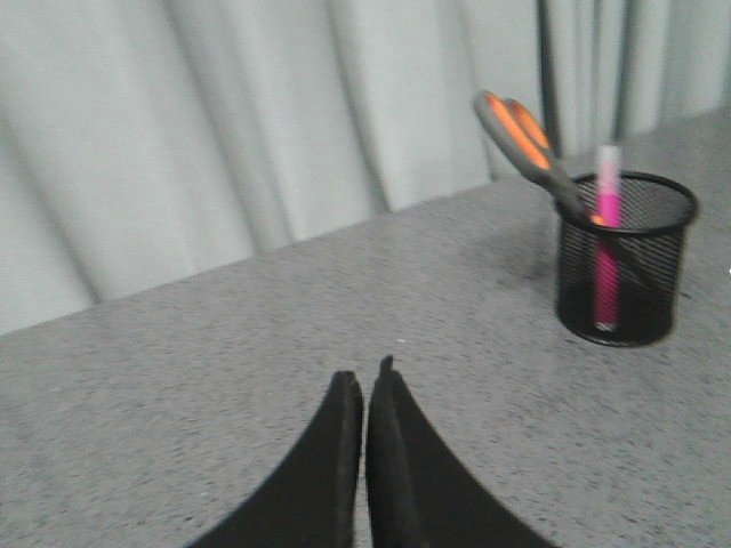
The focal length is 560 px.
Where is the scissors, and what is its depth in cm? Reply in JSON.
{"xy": [508, 122], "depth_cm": 37.2}
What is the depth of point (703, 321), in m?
0.409
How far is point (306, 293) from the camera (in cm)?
50.3
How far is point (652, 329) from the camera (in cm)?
39.2
